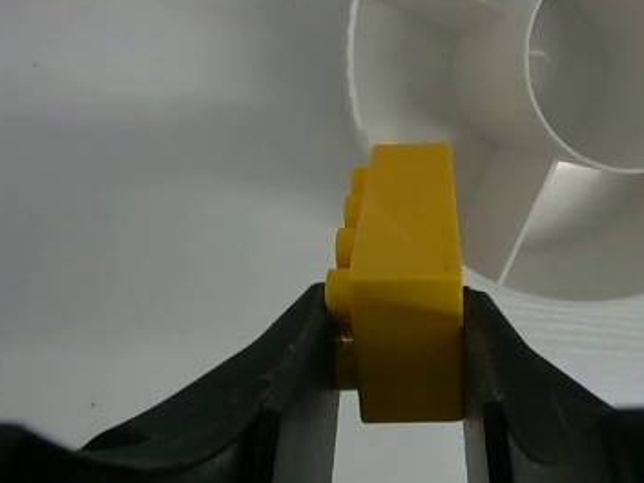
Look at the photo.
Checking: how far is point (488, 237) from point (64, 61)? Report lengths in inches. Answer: I get 6.9in.
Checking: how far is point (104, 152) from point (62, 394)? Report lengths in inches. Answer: I get 4.0in.
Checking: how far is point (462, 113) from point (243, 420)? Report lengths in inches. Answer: I get 9.0in.
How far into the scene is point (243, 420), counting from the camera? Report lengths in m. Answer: 0.082m or so.
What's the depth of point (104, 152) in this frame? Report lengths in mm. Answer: Close to 292mm.
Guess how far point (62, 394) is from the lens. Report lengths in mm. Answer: Its depth is about 311mm.
